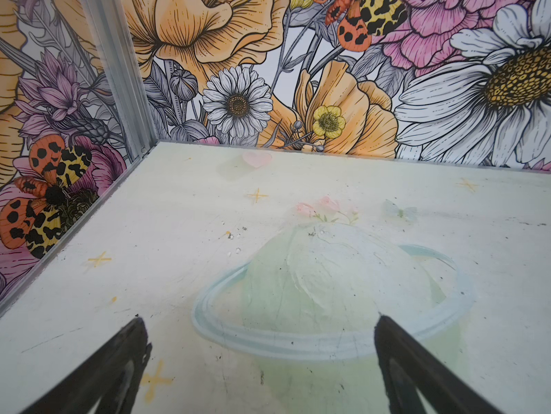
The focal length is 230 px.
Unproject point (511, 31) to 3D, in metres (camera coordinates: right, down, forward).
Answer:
(0.328, -0.228, 0.334)

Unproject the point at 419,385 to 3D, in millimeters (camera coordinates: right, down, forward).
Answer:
(43, 50, 74)

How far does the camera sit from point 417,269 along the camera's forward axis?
0.861ft

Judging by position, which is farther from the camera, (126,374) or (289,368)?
(289,368)

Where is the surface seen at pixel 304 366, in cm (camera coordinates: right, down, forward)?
(2.2, 11.7, 18.7)

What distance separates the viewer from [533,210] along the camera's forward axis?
34.7 cm

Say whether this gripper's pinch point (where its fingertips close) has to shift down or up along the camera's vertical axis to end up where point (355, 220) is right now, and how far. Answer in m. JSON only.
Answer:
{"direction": "up", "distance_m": 0.032}

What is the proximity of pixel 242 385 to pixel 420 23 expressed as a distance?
1.519 ft

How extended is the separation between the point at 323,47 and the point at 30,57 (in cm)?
38.0

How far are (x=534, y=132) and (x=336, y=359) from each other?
0.502 m

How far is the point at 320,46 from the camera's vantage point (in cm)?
35.8

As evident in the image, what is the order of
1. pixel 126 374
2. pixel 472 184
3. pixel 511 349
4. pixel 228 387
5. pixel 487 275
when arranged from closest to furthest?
pixel 126 374 → pixel 228 387 → pixel 511 349 → pixel 487 275 → pixel 472 184

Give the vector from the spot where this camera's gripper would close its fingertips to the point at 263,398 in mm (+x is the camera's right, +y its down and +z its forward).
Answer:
(-3, 80, 75)

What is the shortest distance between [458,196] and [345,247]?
0.217 metres

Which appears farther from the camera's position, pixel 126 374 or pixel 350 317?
pixel 350 317

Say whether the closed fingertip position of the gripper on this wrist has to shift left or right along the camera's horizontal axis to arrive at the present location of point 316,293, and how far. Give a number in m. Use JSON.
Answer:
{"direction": "right", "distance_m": 0.045}

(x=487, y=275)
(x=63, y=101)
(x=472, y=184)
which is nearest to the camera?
(x=487, y=275)

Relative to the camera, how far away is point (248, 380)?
0.581 feet

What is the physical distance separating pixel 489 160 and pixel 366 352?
0.459 metres

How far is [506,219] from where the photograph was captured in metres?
0.330

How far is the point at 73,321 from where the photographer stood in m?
0.195

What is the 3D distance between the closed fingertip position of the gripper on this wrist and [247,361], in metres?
0.114

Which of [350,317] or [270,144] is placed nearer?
[350,317]

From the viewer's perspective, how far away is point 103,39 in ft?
1.099

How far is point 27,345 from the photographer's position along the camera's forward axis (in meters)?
0.179

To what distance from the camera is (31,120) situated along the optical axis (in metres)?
0.254

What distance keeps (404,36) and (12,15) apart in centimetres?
48.4
